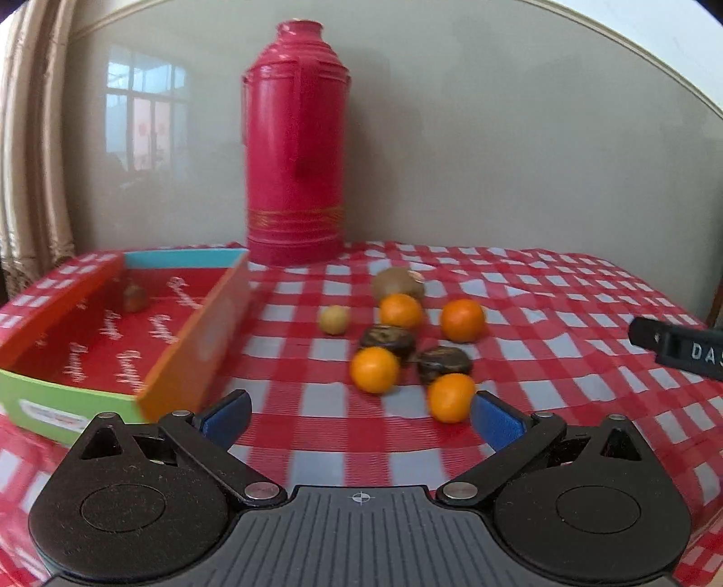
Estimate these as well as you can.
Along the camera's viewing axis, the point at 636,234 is 58 centimetres out.
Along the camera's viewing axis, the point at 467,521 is 5 centimetres out.
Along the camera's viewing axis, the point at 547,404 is 22 centimetres out.
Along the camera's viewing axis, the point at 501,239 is 59 centimetres out.
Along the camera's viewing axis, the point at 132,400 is 12 centimetres out.
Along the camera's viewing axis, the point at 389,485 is 16 centimetres out.
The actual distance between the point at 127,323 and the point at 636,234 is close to 95 centimetres.
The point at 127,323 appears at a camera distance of 28 centimetres.
